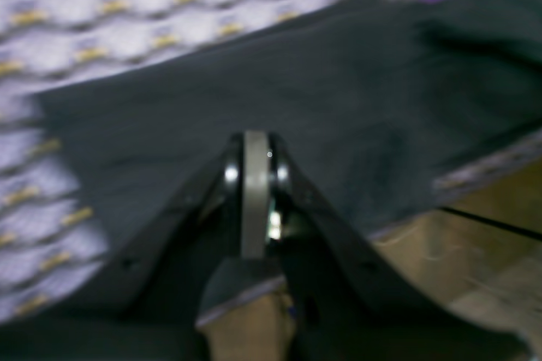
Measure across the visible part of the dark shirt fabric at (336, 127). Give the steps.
Actual size ≈ 14.2 cm
Opposite edges: (302, 17), (370, 233)
Apparent size = √((370 - 302)² + (233 - 17)²) = 226 px
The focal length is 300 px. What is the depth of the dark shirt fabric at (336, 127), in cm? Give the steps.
Depth = focal length × actual size / apparent size = 300 × 14.2 / 226 = 18.8 cm
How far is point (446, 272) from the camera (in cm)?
128.0
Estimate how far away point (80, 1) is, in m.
0.145
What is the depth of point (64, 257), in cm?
16.4
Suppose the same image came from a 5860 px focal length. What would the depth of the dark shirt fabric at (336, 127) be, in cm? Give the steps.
Depth = focal length × actual size / apparent size = 5860 × 14.2 / 226 = 368.2 cm
